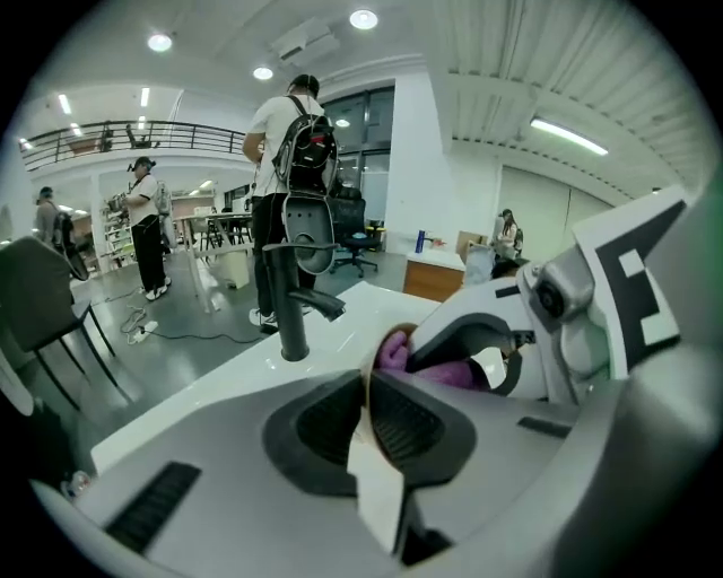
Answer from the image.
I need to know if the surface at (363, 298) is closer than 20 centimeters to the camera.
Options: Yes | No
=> No
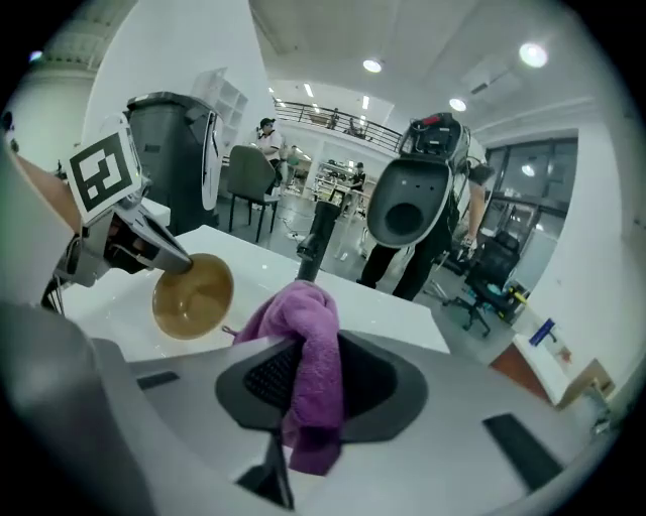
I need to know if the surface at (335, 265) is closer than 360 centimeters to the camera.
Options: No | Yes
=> Yes
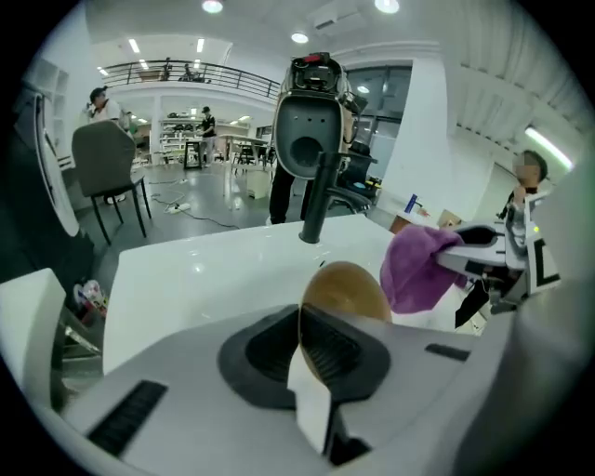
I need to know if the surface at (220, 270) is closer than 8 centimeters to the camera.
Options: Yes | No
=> No
